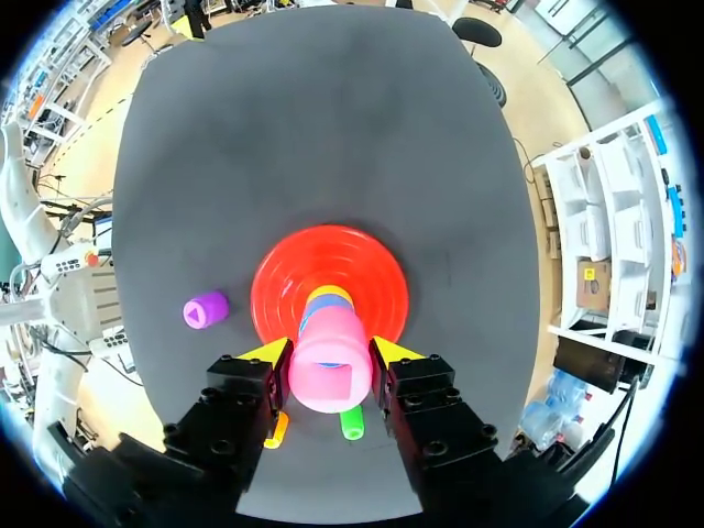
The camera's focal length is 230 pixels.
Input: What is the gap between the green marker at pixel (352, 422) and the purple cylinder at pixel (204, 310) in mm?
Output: around 177 millimetres
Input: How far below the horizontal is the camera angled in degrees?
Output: around 86°
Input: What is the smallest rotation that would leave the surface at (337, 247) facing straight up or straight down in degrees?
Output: around 4°
